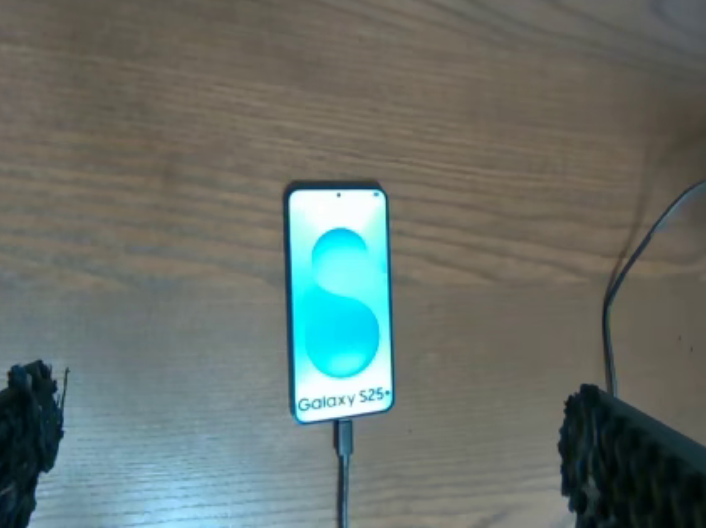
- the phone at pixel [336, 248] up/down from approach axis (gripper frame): 10.5 cm down
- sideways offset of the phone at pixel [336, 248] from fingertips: 1.8 cm to the right
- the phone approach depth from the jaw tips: 25.7 cm
